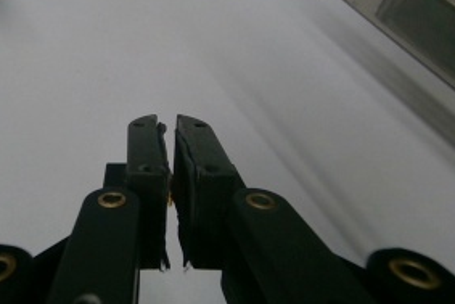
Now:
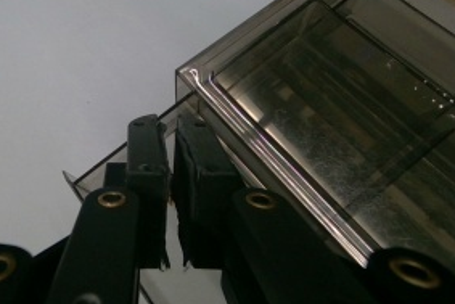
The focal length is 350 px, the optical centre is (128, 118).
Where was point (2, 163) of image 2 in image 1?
[166, 35]
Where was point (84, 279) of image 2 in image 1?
on the gripper
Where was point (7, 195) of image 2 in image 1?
[172, 63]
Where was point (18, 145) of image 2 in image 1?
[183, 19]
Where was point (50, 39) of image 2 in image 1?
out of view
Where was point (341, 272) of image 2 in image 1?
on the gripper
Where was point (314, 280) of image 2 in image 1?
on the gripper
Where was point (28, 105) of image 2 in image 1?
out of view
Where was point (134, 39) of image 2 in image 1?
out of view
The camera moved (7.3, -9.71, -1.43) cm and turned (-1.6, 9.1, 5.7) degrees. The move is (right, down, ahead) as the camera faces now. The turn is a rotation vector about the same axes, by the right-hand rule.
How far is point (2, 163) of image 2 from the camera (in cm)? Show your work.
Same point in image 1: (166, 35)
Lens distortion: small
Without the rotation = (166, 35) rotated by (1.6, -9.1, -5.7) degrees = (101, 24)
Parallax in y = 24 - 163 = -139 px
Pixels from centre = 24 - 118 = -94 px
Depth = (focal length * move down - pixels from centre * move ahead) / parallax = (350 * (-9.71) - (-94) * (-1.43)) / (-139) = (-3398.5 - 134.42) / (-139) = -3532.92 / (-139) = 25.4 cm
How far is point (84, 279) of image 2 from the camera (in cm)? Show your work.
Same point in image 1: it moves with the camera, so can't triangulate
Depth by eye ≈ 5.1 cm
